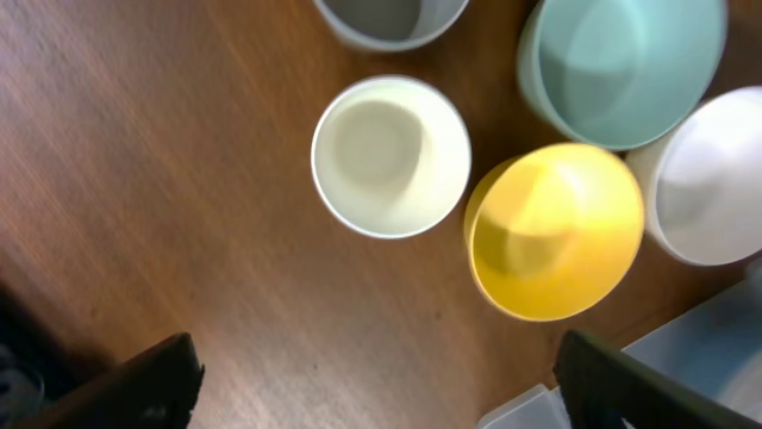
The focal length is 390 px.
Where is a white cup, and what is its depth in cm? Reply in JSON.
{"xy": [389, 138], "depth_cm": 24.9}
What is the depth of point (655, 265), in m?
0.32
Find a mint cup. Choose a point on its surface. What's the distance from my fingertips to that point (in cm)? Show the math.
Where the fingertips would meet: pixel (378, 352), depth: about 9.5 cm
Mint cup: pixel (620, 55), depth: about 27.0 cm
Ahead = object depth - fingertip depth = 27.0 - 9.5 = 17.5 cm
Right of the fingertips: about 16.9 cm
Down from the fingertips: about -14.7 cm
Distance = sqrt(ahead^2 + right^2 + down^2) = sqrt(17.5^2 + 16.9^2 + (-14.7)^2) = 28.4 cm
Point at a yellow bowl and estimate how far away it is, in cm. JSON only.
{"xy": [554, 210], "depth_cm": 28.9}
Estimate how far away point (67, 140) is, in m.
0.24
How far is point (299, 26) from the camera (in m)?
0.24
